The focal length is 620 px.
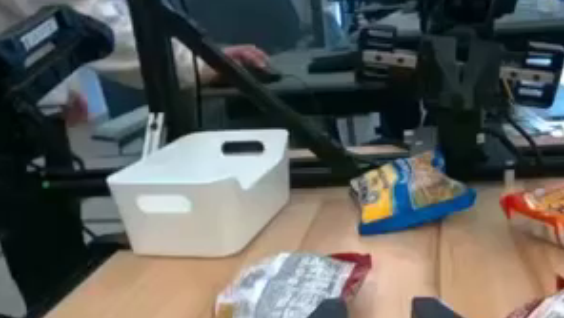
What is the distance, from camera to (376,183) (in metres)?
0.63

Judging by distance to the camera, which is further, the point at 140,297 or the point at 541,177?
the point at 541,177

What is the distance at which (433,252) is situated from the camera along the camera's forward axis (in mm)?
553

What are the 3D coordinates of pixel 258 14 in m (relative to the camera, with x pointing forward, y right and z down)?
(1.910, -0.066, -0.429)

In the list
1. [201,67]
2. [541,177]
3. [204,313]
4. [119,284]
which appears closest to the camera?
[204,313]

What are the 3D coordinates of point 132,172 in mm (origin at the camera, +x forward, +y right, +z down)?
(659, -154, 15)

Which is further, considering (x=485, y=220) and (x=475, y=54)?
(x=485, y=220)

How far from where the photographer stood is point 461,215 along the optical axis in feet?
2.06

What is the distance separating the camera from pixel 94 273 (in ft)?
2.01

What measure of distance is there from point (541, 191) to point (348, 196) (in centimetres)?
23.1

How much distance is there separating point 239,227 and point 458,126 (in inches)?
11.22

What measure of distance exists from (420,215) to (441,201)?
0.03 m

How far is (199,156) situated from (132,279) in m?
0.19

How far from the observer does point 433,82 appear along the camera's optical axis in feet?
1.78

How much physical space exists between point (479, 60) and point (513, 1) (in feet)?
0.26

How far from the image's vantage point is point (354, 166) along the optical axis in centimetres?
75.9

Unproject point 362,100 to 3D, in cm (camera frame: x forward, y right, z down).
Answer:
(113.7, 15.0, -10.6)

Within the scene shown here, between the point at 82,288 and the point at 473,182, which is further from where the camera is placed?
the point at 473,182

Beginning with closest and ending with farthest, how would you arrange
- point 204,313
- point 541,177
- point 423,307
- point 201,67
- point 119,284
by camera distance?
1. point 423,307
2. point 204,313
3. point 119,284
4. point 541,177
5. point 201,67

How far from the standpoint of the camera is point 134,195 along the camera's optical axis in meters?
0.61

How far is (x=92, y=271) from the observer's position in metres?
0.61

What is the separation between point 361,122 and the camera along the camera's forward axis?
128.0cm

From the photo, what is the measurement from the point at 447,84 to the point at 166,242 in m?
0.31
